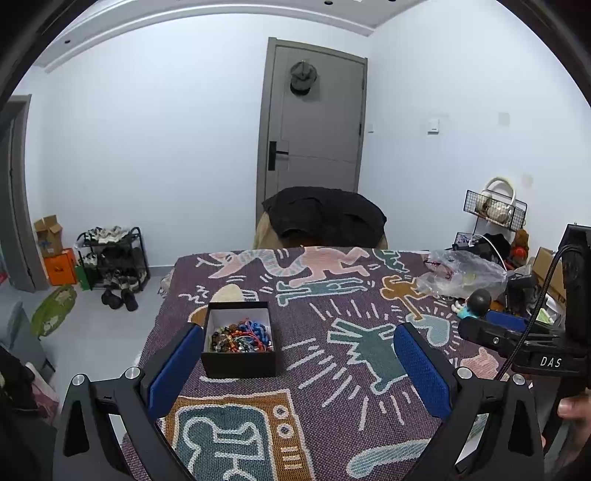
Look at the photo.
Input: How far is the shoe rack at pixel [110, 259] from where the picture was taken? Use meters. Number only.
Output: 1.390
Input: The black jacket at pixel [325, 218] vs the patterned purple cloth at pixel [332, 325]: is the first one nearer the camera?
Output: no
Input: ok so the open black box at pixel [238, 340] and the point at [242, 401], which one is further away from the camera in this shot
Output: open black box at pixel [238, 340]
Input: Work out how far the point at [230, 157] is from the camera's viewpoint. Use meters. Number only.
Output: 1.568
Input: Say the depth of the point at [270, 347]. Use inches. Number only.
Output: 12.6
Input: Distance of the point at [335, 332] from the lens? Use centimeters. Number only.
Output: 40.0
